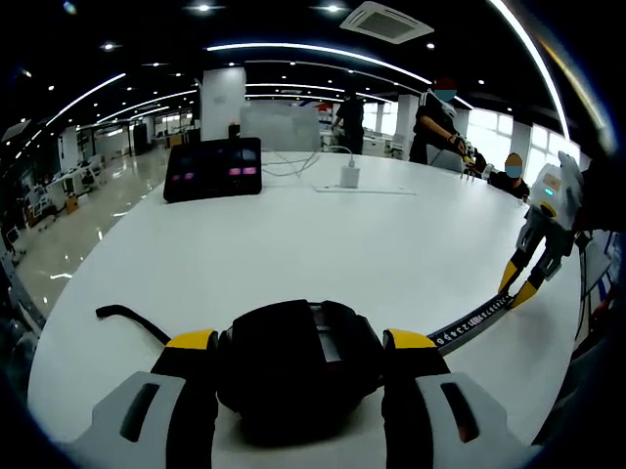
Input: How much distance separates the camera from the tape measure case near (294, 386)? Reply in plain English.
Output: The camera is separated from the tape measure case near (294, 386) by 63 millimeters.
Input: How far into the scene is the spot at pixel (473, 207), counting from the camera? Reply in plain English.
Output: The scene depth at the spot at pixel (473, 207) is 540 millimeters.
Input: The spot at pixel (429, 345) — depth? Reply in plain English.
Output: The spot at pixel (429, 345) lies at roughly 74 millimeters from the camera.
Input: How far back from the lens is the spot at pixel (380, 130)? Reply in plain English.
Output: Measured from the camera, the spot at pixel (380, 130) is 5350 millimeters away.
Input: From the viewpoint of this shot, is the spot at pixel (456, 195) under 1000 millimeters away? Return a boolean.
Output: True
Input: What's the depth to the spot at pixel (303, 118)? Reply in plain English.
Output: The scene depth at the spot at pixel (303, 118) is 1022 millimeters.
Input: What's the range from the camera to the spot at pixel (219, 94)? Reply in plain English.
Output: The camera sees the spot at pixel (219, 94) at a depth of 3630 millimeters.
